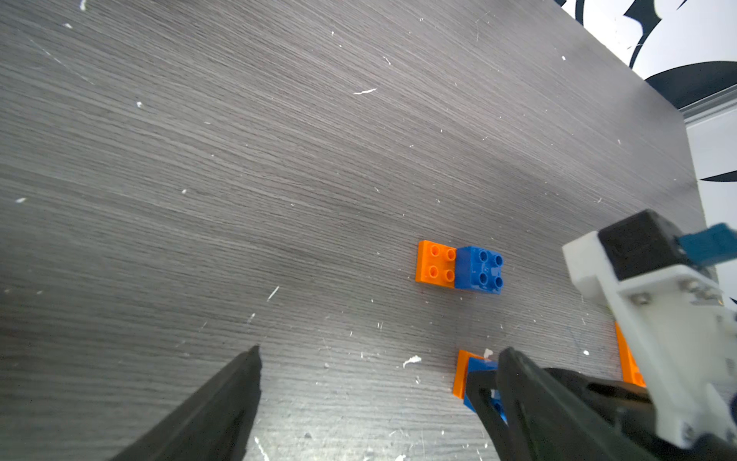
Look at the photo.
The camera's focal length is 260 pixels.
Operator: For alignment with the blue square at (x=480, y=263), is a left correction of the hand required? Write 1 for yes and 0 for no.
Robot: 0
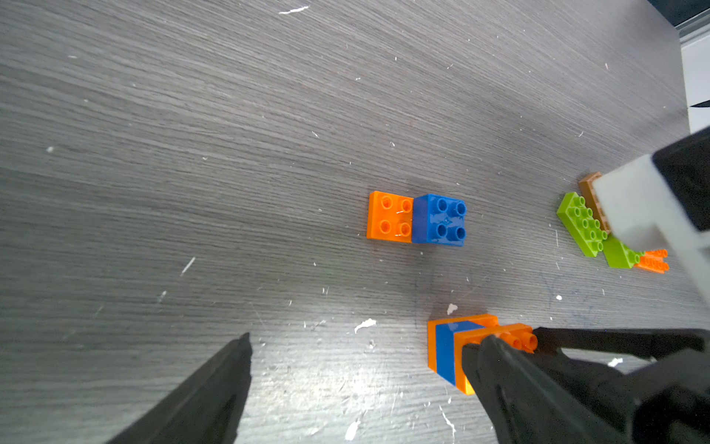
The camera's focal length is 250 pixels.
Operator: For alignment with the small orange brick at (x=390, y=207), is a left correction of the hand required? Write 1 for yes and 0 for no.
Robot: 0
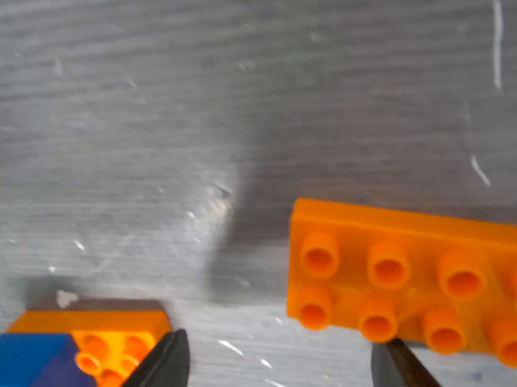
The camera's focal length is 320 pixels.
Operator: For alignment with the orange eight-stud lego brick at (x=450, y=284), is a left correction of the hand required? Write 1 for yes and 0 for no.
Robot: 0
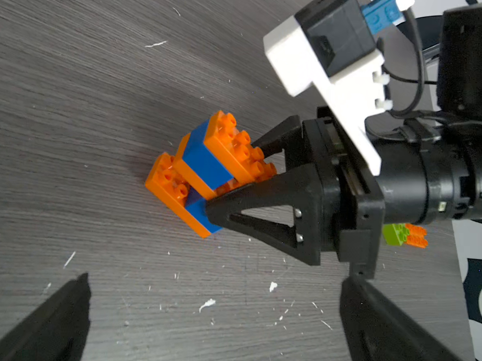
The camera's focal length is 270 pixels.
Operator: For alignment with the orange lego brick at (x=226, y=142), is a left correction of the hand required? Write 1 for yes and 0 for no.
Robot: 0
